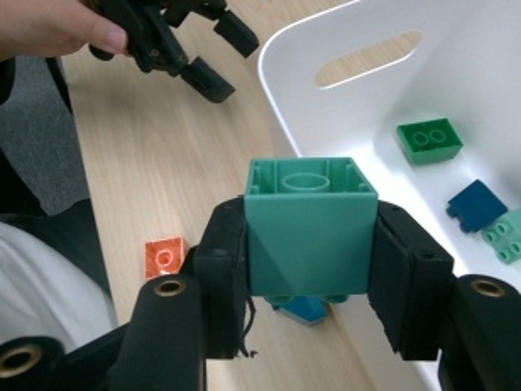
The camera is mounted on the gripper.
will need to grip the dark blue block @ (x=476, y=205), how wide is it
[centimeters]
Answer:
3 cm
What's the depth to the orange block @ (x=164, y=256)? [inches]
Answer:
11 in
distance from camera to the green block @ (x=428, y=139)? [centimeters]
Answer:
32 cm
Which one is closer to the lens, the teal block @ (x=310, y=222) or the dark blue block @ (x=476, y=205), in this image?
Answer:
The teal block
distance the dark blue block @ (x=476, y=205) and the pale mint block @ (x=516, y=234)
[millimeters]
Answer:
35 mm
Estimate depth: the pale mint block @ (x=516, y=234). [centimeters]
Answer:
26 cm
